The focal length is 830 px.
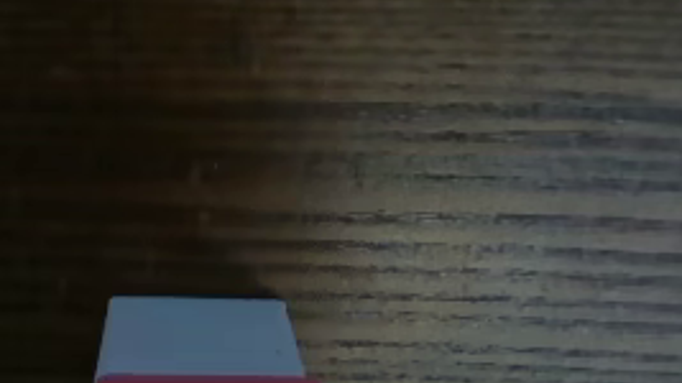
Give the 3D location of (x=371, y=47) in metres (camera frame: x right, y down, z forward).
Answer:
(0.004, -0.020, 0.116)

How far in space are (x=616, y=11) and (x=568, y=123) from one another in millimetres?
16

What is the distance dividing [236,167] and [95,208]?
0.021 m

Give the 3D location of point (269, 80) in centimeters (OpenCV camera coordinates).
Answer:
(-1.0, -1.5, 11.4)

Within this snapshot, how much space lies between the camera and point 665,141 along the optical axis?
0.128 m

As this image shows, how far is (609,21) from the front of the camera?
0.398 feet

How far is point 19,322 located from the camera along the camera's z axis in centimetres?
11.6

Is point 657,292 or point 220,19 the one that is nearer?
point 220,19

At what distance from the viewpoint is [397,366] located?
12.9 centimetres

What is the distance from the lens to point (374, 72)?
117 millimetres

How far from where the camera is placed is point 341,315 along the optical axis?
125 mm

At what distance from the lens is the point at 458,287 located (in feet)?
0.419

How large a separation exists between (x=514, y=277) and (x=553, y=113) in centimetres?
2.5

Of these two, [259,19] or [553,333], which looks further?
[553,333]

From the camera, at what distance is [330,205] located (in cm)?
12.0

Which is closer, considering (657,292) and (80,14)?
(80,14)

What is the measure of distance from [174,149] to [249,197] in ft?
0.042

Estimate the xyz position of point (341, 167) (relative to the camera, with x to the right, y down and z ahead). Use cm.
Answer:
(0.0, -0.3, 11.9)

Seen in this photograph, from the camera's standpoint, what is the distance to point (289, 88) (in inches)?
4.51

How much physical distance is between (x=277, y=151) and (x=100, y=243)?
0.028 m

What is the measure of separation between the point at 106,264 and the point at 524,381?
6.7 cm
